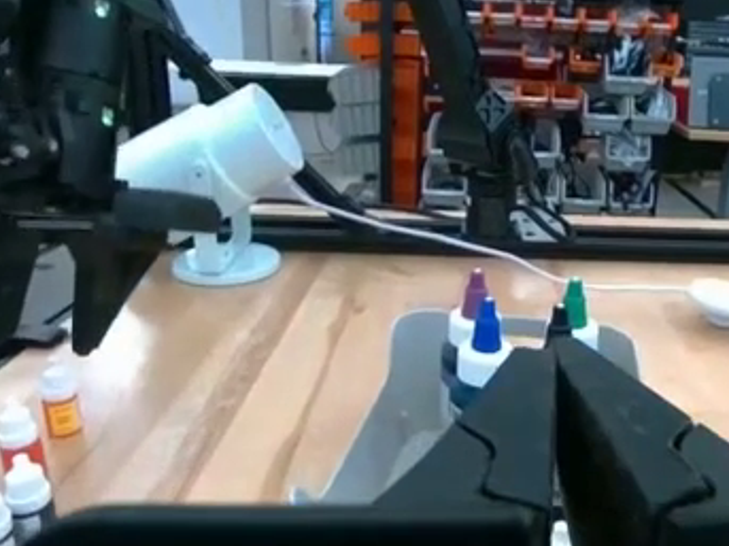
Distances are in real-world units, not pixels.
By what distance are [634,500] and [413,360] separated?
0.347 meters

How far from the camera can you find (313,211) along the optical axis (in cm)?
84.0

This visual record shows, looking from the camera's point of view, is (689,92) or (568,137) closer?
(689,92)

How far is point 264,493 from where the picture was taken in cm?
39.2

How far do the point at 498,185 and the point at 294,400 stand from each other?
350 mm

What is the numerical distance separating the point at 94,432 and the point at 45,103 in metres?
0.199

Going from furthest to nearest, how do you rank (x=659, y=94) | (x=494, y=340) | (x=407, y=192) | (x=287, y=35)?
(x=287, y=35) → (x=407, y=192) → (x=659, y=94) → (x=494, y=340)

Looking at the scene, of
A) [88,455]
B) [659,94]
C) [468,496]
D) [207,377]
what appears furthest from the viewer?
[659,94]

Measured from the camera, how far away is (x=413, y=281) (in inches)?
26.65

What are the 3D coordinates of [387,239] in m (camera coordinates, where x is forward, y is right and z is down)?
(0.756, 0.028, -0.037)

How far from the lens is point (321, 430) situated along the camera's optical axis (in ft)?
1.462

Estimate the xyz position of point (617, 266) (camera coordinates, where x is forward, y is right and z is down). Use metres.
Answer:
(0.701, 0.268, -0.006)

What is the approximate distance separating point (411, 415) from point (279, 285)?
290 mm

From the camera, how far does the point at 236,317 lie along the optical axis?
61.0cm

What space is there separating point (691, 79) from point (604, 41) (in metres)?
0.307

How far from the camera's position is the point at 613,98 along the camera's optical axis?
82.10 inches

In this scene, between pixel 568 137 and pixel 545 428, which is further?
pixel 568 137

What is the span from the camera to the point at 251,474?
0.409 meters

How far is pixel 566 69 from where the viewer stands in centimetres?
211.9

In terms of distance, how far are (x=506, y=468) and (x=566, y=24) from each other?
2.212 meters

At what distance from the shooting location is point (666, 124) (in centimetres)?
202.5

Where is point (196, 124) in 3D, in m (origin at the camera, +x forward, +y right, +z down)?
(0.652, -0.148, -0.135)

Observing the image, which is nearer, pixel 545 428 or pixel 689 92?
pixel 545 428
